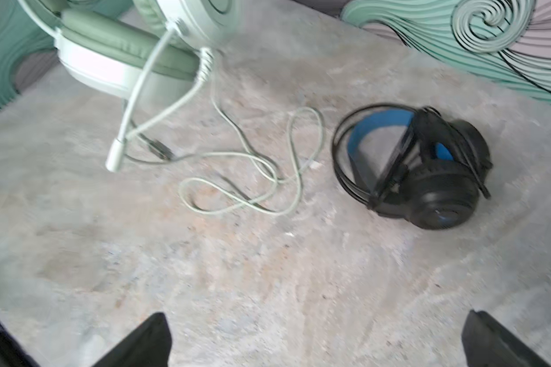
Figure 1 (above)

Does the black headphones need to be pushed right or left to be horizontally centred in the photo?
Left.
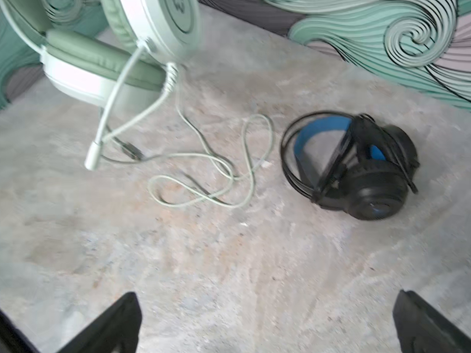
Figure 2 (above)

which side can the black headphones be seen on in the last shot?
Right.
